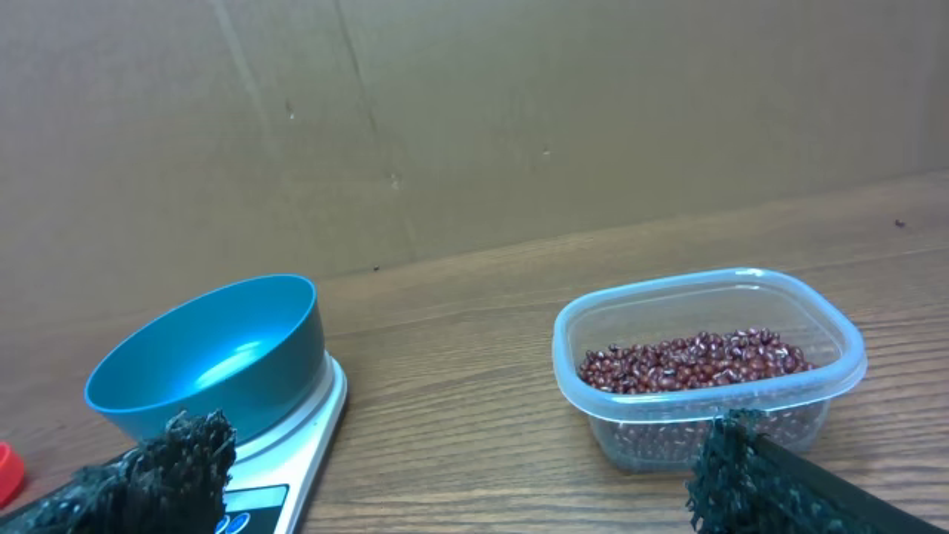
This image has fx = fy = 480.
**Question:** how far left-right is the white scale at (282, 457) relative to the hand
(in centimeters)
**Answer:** The left/right gap between the gripper fingers and the white scale measures 13.4 cm to the left.

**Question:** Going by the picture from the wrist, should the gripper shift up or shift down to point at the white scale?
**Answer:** Aiming the end effector at the white scale requires, in the camera image, a move down.

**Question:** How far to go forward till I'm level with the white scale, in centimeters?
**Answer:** In the gripper's forward direction, the gap from the tips to the white scale measures 17.9 cm.

